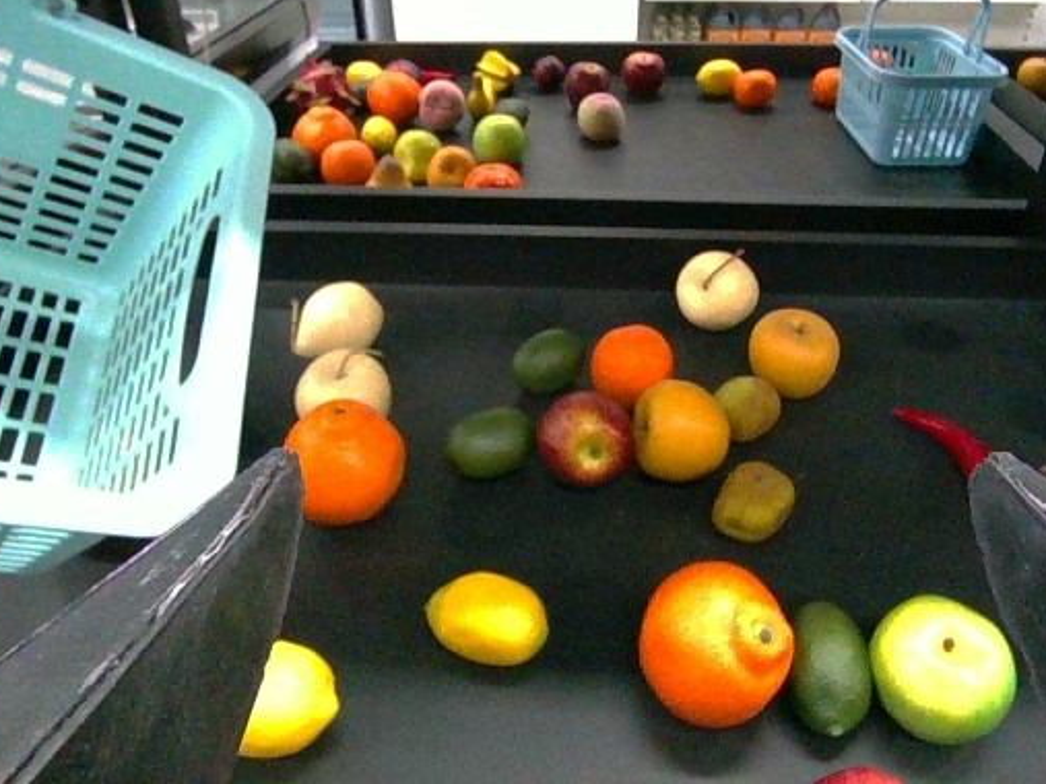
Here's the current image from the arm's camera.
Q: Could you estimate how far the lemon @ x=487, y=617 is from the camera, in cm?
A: 55.9
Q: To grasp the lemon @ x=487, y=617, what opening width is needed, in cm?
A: 8.4
